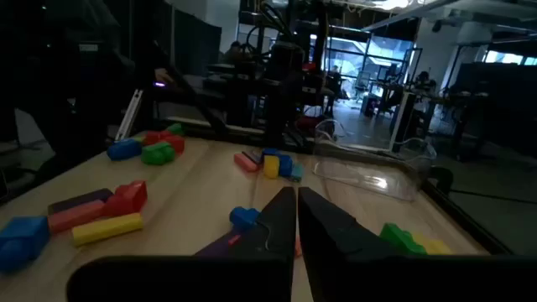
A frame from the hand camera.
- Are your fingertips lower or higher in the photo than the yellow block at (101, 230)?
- Higher
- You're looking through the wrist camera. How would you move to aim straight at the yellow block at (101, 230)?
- 0.217 m left and 0.149 m down
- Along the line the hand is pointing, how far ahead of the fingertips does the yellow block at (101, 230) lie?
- Around 0.180 m
